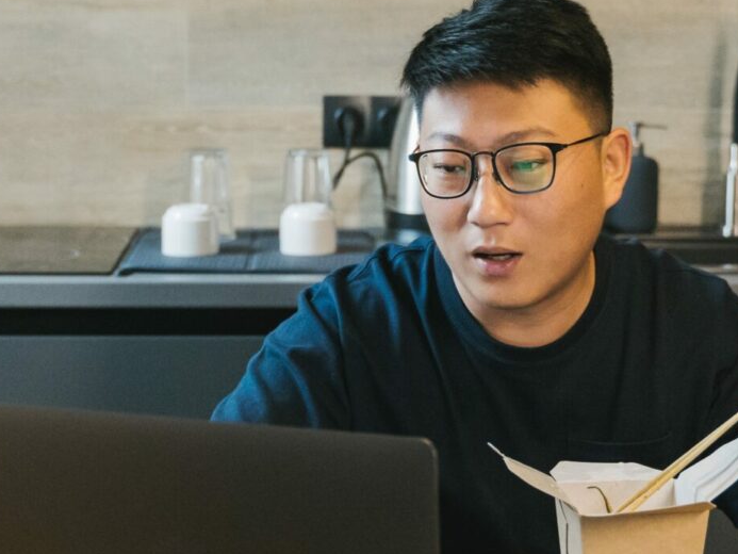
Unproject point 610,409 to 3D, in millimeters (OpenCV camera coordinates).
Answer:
(242, 132, 1623)

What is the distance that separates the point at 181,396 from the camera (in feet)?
7.56

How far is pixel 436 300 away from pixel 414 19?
1.23 m

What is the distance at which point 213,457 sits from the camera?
0.92m

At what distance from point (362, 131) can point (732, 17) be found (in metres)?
0.68

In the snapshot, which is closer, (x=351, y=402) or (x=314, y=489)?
(x=314, y=489)

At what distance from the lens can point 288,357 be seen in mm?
1610

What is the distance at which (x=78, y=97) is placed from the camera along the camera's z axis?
2807mm

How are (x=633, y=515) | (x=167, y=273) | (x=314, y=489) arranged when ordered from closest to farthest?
(x=314, y=489)
(x=633, y=515)
(x=167, y=273)

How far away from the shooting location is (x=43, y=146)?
9.26 feet

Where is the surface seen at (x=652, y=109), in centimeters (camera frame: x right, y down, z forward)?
(50, -30, 282)

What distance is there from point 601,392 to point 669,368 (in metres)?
0.08

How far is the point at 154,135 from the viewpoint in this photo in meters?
2.82

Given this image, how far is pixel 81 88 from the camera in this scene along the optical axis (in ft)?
9.20

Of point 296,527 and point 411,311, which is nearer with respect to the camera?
point 296,527

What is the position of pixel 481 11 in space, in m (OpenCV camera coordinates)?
(0.11, -0.26, 1.56)

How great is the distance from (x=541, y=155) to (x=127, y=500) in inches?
26.9

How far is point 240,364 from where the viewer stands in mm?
2307

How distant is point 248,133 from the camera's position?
282cm

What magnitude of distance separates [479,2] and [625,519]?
0.63 m

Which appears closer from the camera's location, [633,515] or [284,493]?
[284,493]

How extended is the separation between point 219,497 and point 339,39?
194cm

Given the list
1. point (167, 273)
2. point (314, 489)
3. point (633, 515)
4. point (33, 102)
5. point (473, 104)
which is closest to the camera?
point (314, 489)
